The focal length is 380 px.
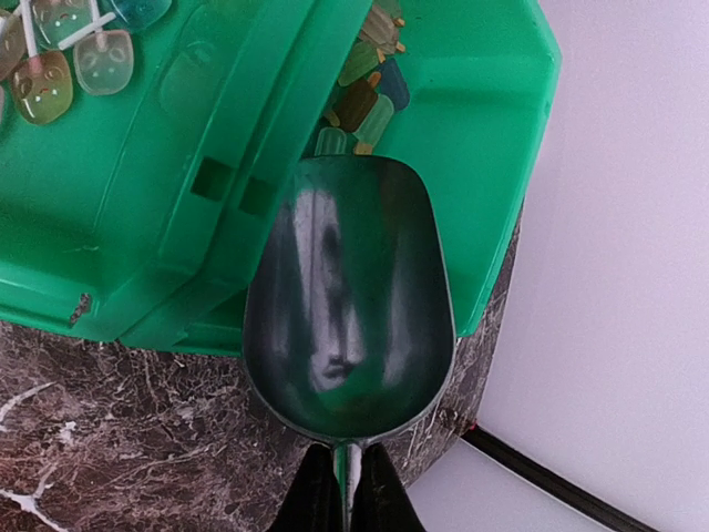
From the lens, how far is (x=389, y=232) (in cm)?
10.5

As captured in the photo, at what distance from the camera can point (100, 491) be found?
186 millimetres

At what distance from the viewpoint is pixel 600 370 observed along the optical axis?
1.560 ft

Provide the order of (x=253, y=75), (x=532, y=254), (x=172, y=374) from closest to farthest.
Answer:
(x=253, y=75) → (x=172, y=374) → (x=532, y=254)

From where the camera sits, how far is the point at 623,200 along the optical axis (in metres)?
0.385

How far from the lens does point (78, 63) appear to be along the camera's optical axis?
9.1 cm

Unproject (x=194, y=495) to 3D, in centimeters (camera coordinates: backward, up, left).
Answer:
(-24.5, -18.0, 11.8)

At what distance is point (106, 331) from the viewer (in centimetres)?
9.1

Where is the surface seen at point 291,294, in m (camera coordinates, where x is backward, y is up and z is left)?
(-0.100, -0.007, 0.014)

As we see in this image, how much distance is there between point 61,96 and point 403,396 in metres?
0.138

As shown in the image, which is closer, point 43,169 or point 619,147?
point 43,169

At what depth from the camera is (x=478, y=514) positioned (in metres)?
0.575

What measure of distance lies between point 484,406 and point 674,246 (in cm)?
48.0

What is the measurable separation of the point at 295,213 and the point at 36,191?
0.085 m

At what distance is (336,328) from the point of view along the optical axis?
0.098 m

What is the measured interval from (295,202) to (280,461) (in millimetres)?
277

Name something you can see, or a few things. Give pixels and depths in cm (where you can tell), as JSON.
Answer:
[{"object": "metal scoop", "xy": [349, 300], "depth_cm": 10.0}, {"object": "green bin", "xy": [134, 222]}, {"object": "candies", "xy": [360, 93], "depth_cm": 16.6}]

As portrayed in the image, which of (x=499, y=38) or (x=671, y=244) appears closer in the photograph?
(x=499, y=38)
